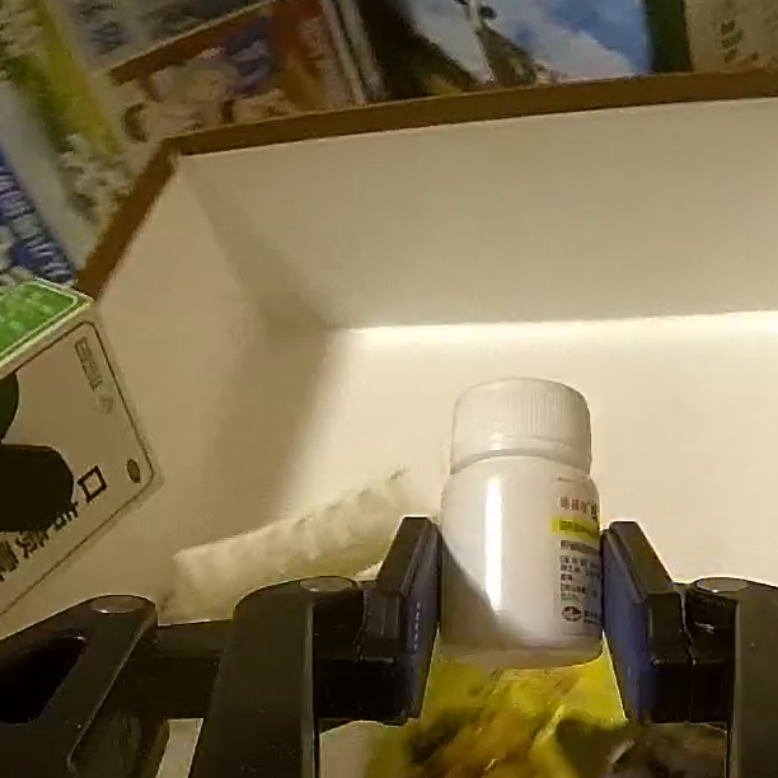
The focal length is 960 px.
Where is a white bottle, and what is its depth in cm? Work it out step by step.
Location: (518, 512)
Edge pixels: (518, 379), (522, 665)
Apparent size = sqrt((522 - 518)^2 + (665 - 379)^2) = 286 px
True size ≈ 4.3 cm
Depth = focal length * true size / apparent size = 960 * 4.3 / 286 = 14.4 cm
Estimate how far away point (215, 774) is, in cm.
6.2
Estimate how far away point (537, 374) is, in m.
0.39
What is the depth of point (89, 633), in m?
0.08
